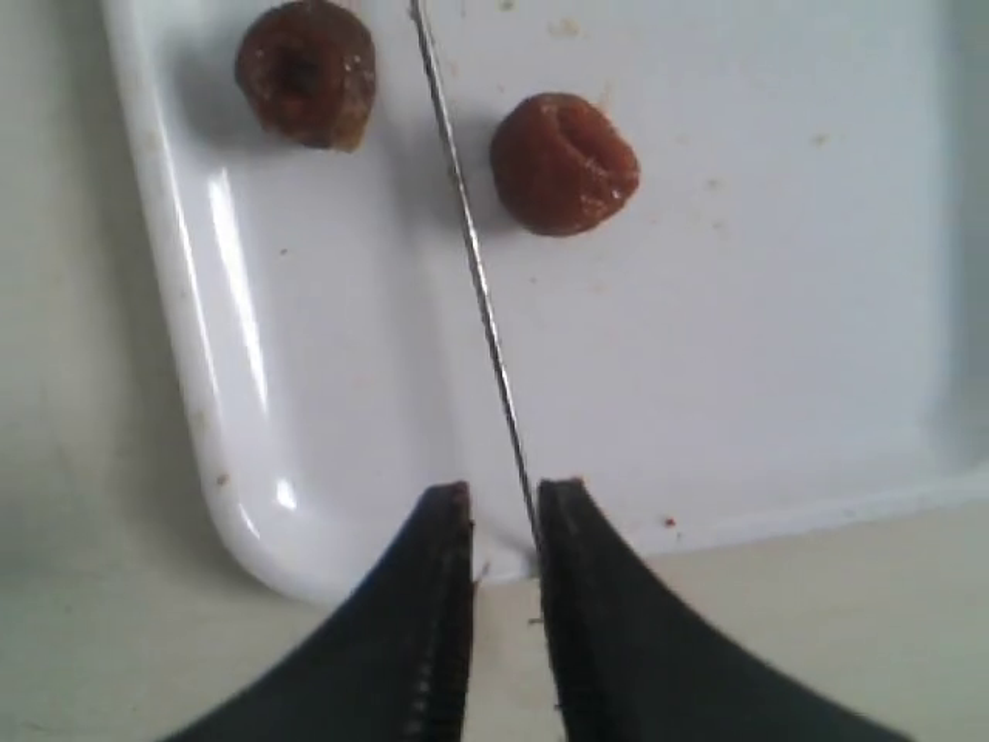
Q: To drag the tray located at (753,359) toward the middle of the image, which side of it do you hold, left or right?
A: left
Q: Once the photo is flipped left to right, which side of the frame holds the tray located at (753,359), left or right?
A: left
